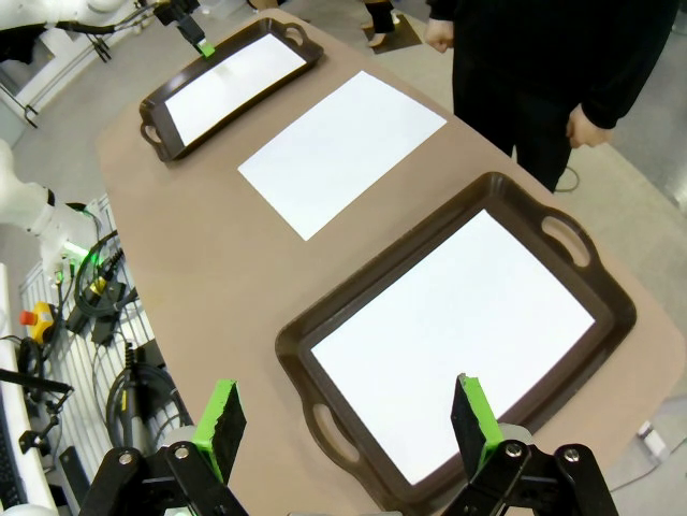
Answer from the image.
range to the spot at 473,218: 503 mm
the spot at 156,247 distance from the spot at 295,260: 276 mm
proximity winner the spot at 31,162 vs the spot at 203,432: the spot at 203,432
the spot at 43,421 compared to the spot at 295,260, nearer: the spot at 295,260
dist the spot at 31,162 to the spot at 473,218: 3948 mm
nearer the camera, the spot at 626,185 or the spot at 156,247: the spot at 156,247
